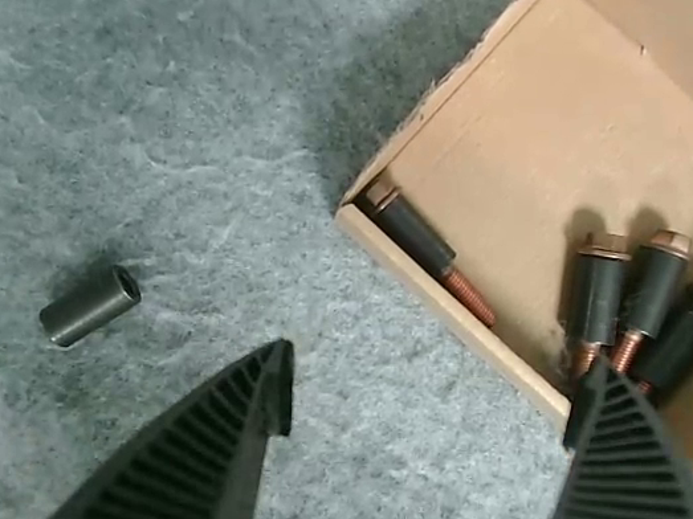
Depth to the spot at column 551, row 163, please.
about 10 in
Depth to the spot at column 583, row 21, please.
about 10 in
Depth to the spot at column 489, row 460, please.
about 10 in
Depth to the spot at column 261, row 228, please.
about 10 in
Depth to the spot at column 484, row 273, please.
about 10 in
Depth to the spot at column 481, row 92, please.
about 10 in
